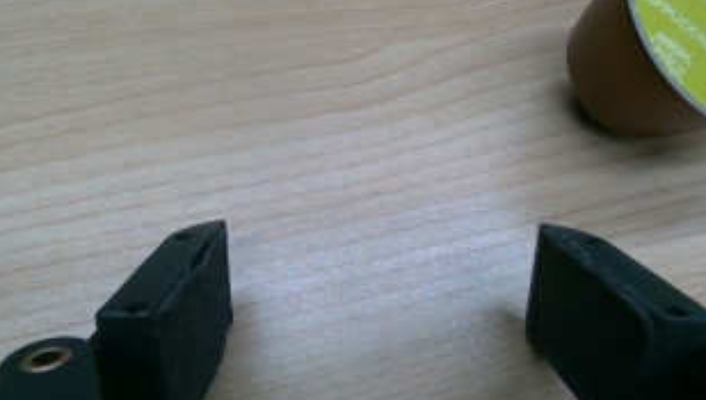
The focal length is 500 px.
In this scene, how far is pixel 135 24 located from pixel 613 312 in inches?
6.10

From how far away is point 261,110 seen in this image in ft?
0.460

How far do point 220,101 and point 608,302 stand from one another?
0.111 metres

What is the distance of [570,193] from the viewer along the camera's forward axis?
0.130 metres

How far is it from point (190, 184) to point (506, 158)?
8.3 cm

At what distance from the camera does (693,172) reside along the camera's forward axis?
0.135 m

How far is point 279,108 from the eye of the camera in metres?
0.141

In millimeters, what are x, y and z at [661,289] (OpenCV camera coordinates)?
(41, 12, 67)

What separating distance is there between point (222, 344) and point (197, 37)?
0.331 feet

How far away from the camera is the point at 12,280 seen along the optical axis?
0.110 meters

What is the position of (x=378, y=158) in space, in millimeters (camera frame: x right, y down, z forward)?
(6, -11, 133)

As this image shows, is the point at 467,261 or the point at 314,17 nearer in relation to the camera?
the point at 467,261

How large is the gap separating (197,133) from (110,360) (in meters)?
0.083

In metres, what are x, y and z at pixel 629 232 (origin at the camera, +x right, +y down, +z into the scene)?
(0.068, 0.008, 0.123)

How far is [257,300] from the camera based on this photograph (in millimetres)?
110

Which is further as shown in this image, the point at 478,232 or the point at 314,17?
the point at 314,17

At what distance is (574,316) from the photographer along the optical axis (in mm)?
77

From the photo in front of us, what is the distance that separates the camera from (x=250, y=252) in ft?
0.383

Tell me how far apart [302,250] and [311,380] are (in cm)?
3.1

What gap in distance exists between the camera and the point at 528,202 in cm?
12.8

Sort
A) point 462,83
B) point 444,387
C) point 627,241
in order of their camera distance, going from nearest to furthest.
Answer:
point 444,387 < point 627,241 < point 462,83

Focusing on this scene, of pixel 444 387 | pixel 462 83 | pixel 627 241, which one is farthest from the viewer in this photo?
pixel 462 83

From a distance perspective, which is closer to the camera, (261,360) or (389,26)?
(261,360)
